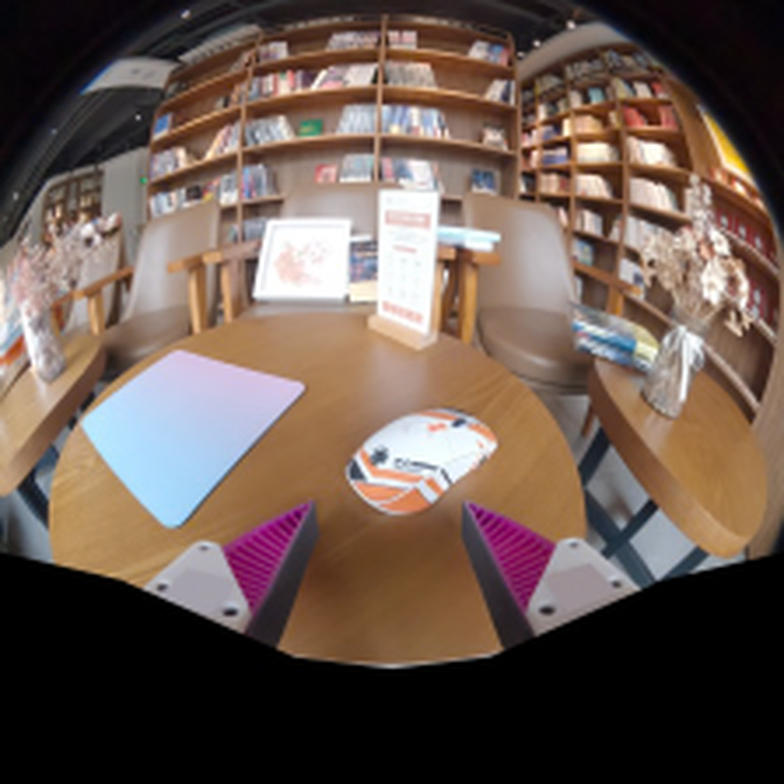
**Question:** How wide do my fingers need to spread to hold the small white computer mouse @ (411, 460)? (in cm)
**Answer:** 6.3 cm.

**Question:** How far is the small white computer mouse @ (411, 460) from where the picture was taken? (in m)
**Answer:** 0.204 m.

